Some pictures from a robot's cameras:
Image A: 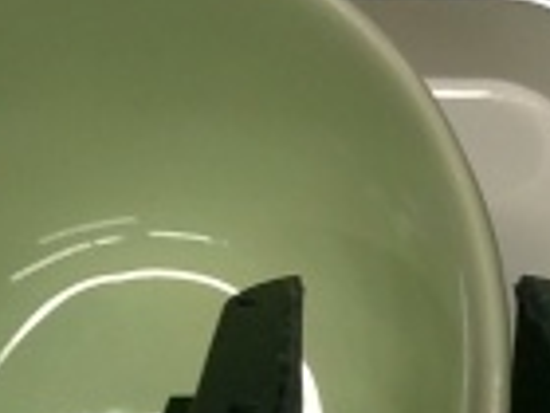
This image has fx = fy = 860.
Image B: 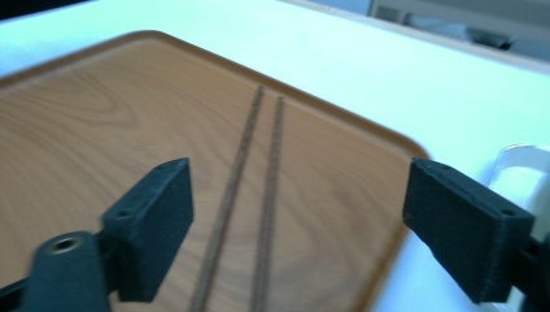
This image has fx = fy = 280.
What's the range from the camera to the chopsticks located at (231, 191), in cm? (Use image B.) 19.7
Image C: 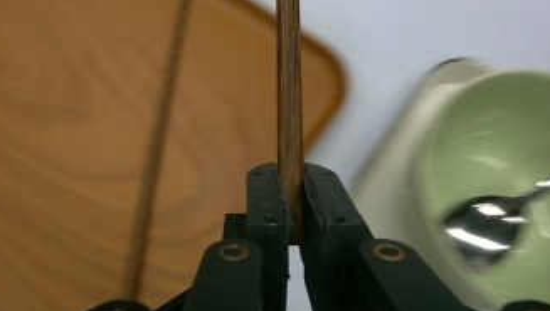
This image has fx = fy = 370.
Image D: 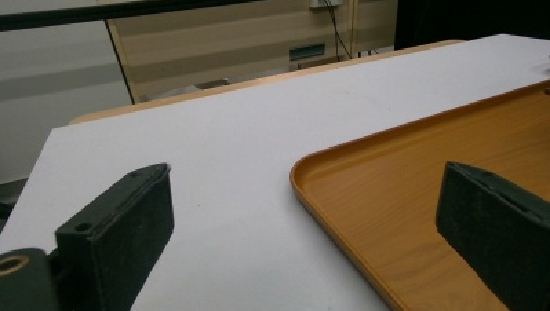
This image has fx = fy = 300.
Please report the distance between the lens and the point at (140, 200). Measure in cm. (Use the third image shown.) 21.1
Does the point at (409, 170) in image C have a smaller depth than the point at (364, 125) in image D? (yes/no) Yes
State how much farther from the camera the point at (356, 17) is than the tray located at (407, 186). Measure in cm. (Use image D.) 134.3
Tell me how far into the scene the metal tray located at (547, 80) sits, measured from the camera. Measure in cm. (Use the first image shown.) 15.7
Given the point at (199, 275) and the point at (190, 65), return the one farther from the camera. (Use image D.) point at (190, 65)
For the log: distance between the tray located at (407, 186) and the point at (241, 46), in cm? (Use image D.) 133.5
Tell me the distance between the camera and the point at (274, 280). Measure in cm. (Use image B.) 15.5
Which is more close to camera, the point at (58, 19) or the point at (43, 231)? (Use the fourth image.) point at (43, 231)
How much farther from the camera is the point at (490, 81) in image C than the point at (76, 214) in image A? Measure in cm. 4.1
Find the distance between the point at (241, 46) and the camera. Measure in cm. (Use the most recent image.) 141.2
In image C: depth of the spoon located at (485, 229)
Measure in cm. 22.0
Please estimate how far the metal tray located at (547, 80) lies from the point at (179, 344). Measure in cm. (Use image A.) 8.2
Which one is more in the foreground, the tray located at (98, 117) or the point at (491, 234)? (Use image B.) point at (491, 234)
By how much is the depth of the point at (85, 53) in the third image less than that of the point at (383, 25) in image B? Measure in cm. 21.8
